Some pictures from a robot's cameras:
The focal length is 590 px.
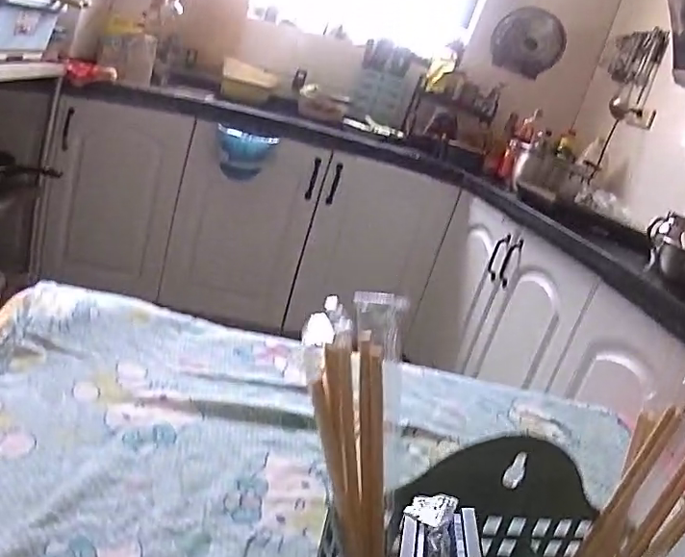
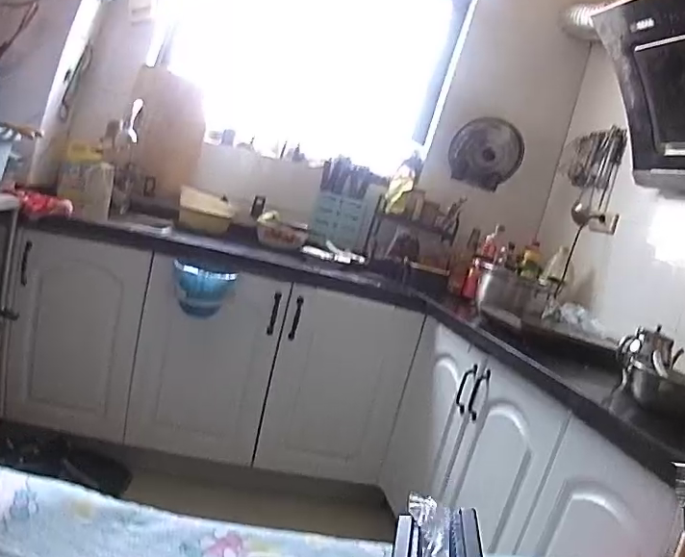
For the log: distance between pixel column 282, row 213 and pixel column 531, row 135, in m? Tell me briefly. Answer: 1.04 m or so.
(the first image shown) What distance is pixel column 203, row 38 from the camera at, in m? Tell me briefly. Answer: Around 2.02 m.
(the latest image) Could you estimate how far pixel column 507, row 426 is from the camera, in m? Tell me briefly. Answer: About 1.18 m.
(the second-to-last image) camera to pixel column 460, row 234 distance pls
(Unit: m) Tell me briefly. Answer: 1.74 m.
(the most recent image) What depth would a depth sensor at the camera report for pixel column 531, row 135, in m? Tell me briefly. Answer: 2.31 m.
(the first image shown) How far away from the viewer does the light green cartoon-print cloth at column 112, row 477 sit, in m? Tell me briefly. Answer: 0.38 m or so.
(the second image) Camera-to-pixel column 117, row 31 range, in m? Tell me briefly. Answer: 1.99 m, roughly.
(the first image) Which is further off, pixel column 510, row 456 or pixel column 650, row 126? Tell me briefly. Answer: I'd go with pixel column 650, row 126.
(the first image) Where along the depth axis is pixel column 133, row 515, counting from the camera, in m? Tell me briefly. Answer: Maybe 0.35 m.
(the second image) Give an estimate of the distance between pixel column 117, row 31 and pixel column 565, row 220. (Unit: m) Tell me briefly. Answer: ~1.85 m
